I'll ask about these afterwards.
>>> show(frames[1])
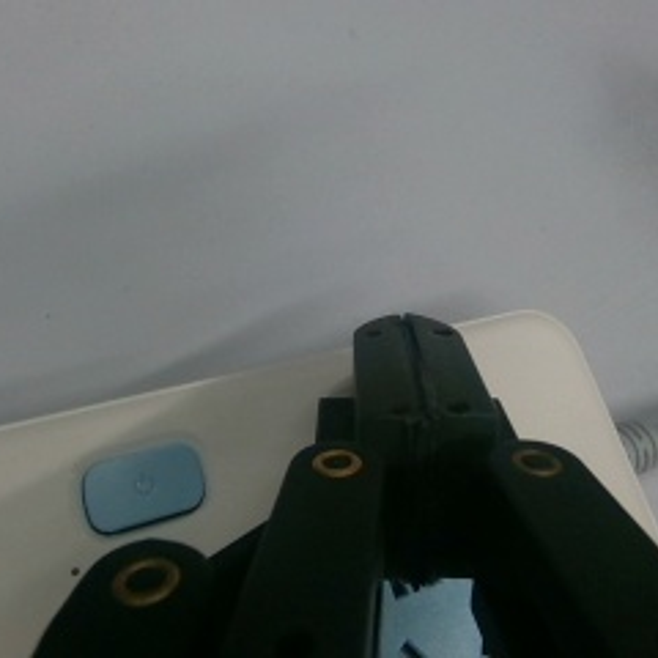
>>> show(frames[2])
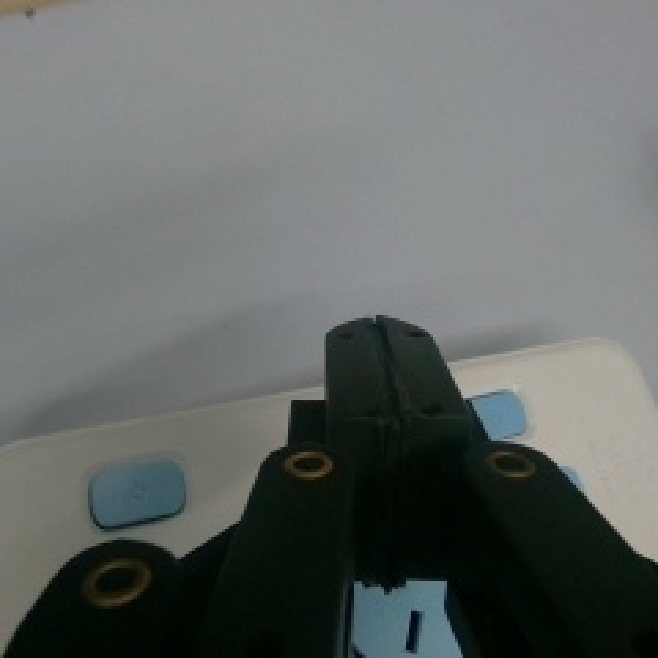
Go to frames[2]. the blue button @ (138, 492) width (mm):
12
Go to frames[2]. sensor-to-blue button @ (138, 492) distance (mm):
119
